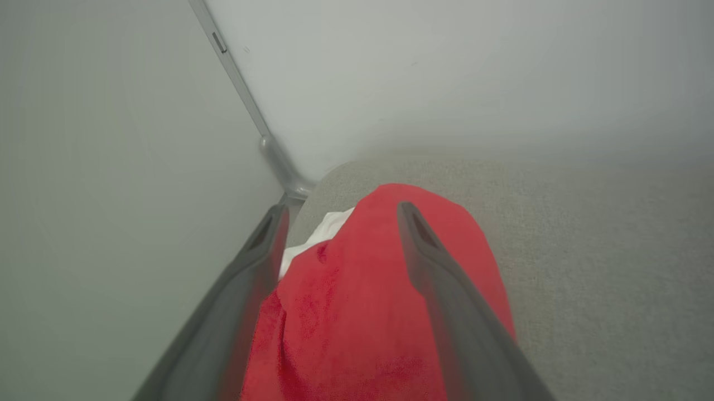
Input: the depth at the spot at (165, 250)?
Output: Somewhere near 408 mm.
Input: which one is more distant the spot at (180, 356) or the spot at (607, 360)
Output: The spot at (607, 360) lies farther out.
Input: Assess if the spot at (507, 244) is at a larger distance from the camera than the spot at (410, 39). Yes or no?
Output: no
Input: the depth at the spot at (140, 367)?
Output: Close to 384 mm.
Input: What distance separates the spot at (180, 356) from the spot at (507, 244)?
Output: Close to 263 mm.
